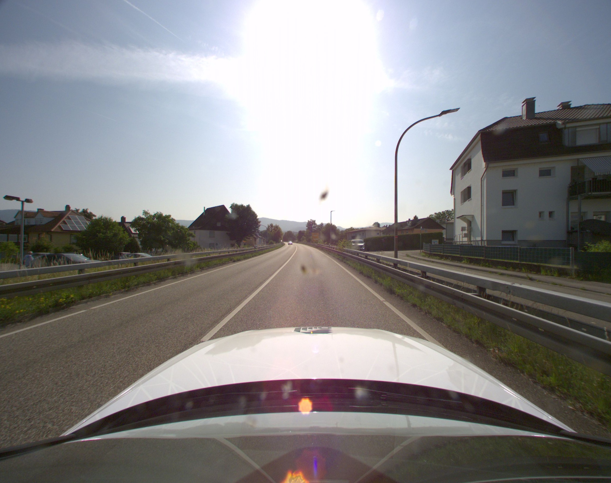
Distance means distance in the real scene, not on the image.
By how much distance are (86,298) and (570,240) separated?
26.7m

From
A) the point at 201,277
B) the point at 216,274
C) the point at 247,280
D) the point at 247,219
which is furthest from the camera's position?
the point at 247,219

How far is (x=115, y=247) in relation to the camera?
38.9 meters

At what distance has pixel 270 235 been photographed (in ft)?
238

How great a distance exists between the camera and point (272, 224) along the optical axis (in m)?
77.4

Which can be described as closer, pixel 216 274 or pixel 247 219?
pixel 216 274

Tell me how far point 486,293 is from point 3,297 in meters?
9.15

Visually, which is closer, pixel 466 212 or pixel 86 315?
pixel 86 315

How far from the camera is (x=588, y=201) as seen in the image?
16.2 meters

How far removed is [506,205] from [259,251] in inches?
978

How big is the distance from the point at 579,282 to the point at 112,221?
174 ft

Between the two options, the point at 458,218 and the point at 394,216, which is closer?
the point at 394,216

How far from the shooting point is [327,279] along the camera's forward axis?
892 cm

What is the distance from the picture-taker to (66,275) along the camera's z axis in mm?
6430

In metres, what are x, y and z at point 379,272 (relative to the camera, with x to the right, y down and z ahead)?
(2.58, 1.15, 8.41)

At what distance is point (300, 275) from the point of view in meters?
10.0

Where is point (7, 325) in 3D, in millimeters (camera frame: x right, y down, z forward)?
(-5907, 1650, 4473)

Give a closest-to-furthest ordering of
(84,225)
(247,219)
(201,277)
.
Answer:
1. (201,277)
2. (84,225)
3. (247,219)

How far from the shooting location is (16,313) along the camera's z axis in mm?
4686

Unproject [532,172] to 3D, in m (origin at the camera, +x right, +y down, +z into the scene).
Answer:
(16.84, -5.06, 17.30)

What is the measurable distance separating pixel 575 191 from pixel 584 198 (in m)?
1.28

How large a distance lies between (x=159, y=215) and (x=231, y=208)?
34.4 m

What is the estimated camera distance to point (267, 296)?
6523mm
